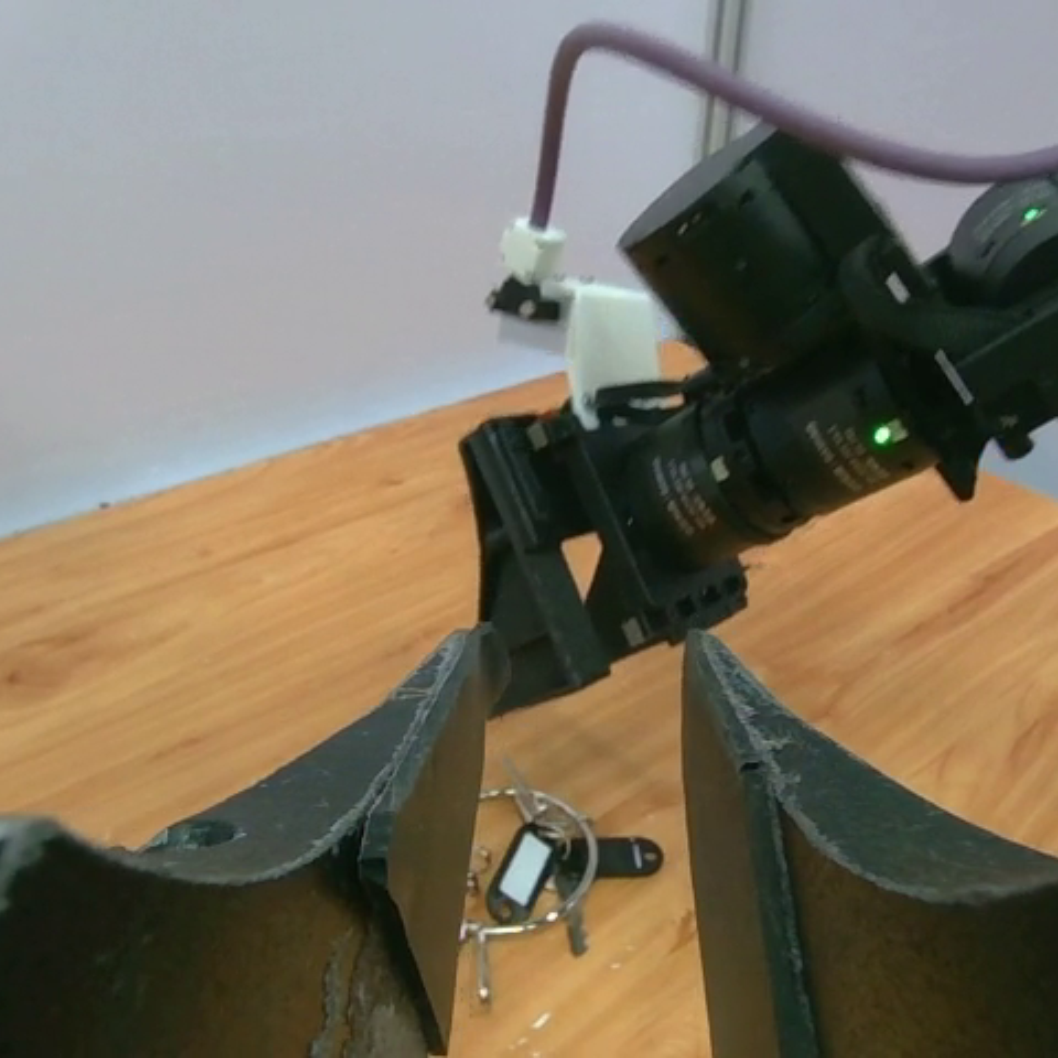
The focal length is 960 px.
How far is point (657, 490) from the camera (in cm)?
33.6
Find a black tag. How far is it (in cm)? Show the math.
Position in the image: (530, 860)
Edge pixels: (498, 922), (548, 831)
Span in the image = sqrt((548 - 498)^2 + (922 - 831)^2) = 104 px
Real span: about 4.4 cm
Depth = focal length * real span / span in the image = 960 * 4.4 / 104 = 40.6 cm
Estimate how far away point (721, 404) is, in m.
0.322
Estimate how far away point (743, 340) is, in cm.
28.0
